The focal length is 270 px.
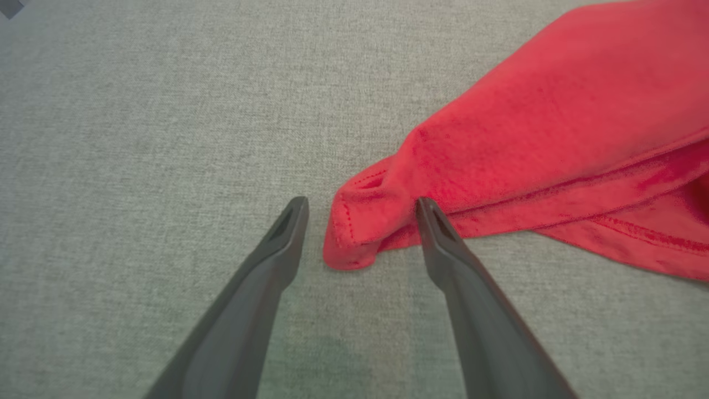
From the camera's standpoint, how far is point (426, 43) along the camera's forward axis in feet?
0.513

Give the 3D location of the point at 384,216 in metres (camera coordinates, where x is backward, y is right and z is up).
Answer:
(-0.102, 0.011, -0.009)

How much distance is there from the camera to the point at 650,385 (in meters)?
0.094

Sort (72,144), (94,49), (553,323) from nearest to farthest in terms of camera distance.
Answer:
(553,323), (72,144), (94,49)

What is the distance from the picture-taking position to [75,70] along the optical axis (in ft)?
0.476

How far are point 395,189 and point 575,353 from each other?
9.0 centimetres

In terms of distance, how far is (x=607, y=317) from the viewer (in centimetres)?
10.1

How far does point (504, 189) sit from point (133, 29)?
0.228 m

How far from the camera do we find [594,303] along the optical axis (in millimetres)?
103

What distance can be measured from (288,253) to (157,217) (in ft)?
0.226

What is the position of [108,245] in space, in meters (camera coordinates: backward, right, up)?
(-0.106, -0.100, -0.021)

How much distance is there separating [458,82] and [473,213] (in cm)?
7.3

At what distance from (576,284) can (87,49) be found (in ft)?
0.922

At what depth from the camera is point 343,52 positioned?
0.151 meters

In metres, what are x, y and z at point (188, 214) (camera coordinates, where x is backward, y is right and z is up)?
(-0.112, -0.070, -0.009)

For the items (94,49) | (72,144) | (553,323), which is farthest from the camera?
(94,49)

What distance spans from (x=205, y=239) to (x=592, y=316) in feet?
0.505

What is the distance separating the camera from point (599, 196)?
4.44 inches

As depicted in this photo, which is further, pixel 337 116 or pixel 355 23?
pixel 355 23

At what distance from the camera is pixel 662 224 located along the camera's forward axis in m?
0.109

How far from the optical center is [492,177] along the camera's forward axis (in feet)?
0.362

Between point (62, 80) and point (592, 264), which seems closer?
point (592, 264)

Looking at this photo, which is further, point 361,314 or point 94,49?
point 94,49
